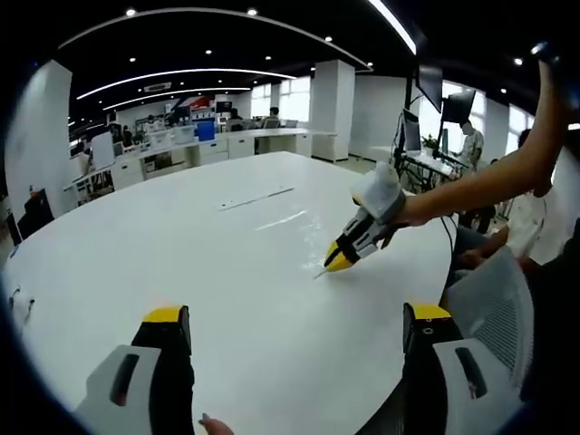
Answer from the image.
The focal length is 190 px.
### Depth check: which is nearer the camera, the point at [333, 133] or the point at [226, 198]?
the point at [226, 198]

### Along the viewing direction, how far away is the point at [400, 260]?
0.38 metres

### Give me the depth of the point at [337, 100].
3.97 metres

